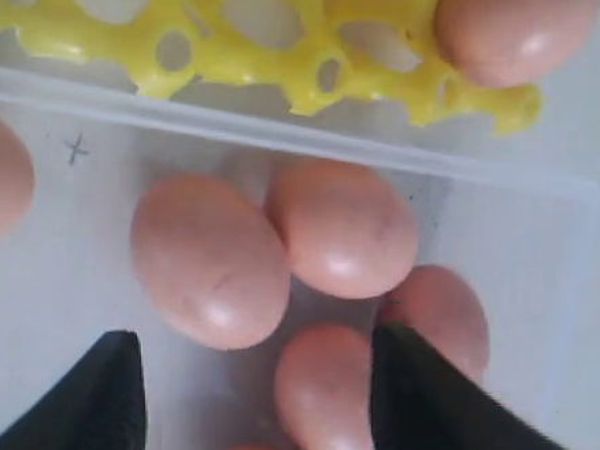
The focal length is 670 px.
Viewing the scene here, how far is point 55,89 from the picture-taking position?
0.193m

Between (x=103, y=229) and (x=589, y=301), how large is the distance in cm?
27.5

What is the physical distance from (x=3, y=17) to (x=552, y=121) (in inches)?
10.23

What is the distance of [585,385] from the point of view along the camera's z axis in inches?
15.47

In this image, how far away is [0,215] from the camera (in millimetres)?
159

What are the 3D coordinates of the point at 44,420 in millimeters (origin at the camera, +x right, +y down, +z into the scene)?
(-32, 25, 85)

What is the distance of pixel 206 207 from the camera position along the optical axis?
0.184m

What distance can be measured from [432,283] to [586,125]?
0.147 metres

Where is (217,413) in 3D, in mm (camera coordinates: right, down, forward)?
(-31, 70, 252)

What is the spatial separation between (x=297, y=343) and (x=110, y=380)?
14.5 cm

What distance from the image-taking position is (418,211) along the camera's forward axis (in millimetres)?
287

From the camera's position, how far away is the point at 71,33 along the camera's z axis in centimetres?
15.7

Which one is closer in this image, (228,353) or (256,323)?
(256,323)

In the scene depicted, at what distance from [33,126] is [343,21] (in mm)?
108

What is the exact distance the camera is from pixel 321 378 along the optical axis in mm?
228

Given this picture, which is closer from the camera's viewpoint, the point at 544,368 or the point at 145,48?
the point at 145,48

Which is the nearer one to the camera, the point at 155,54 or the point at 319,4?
the point at 155,54

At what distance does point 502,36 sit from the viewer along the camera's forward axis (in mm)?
212

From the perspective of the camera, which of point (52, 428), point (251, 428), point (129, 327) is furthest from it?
point (251, 428)

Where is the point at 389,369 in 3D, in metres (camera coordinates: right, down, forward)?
(0.014, 0.022, 0.108)

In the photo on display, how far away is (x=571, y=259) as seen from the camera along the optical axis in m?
0.361

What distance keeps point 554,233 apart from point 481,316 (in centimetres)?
11.0

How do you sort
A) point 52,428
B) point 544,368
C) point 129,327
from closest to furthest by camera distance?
point 52,428 → point 129,327 → point 544,368
